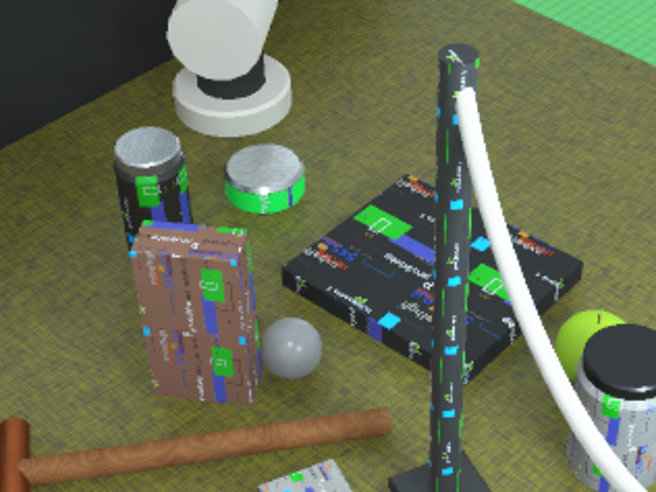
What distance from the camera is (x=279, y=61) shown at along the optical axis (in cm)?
166.3

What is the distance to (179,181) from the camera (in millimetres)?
1306

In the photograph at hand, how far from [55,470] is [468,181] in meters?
0.470

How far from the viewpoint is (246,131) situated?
1.540 meters

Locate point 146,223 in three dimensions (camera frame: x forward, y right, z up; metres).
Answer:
(1.161, -0.153, 0.019)

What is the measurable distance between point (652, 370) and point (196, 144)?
658 mm

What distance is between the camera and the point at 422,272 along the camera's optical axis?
52.18 inches

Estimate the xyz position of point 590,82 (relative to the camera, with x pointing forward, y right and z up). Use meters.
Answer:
(1.609, 0.310, 0.194)

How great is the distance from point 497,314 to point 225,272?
0.288 meters

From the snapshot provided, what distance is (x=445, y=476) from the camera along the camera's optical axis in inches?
43.39

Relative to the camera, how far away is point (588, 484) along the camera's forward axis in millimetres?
1138

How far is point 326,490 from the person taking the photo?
1121 mm

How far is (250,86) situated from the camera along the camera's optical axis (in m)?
1.541

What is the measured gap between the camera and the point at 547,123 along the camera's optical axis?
1549 mm

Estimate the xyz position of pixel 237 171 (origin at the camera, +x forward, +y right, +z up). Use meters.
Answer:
(1.442, -0.095, 0.078)
